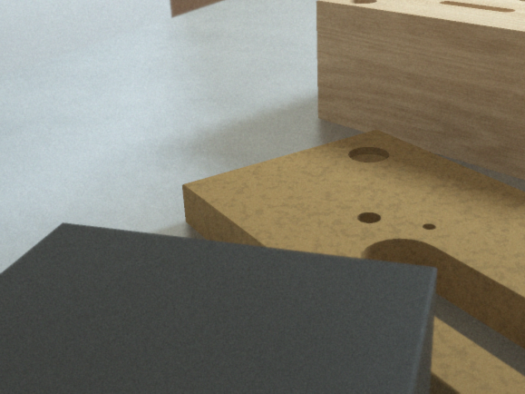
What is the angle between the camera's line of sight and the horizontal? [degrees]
26

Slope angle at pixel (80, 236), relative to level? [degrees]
0

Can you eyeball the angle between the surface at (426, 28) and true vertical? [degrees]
0

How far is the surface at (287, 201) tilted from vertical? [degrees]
90

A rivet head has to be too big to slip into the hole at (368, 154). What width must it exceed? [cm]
1.9

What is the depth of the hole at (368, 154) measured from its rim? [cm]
0.4

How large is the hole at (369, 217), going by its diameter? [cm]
0.9

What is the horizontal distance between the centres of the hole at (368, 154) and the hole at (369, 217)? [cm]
6.2

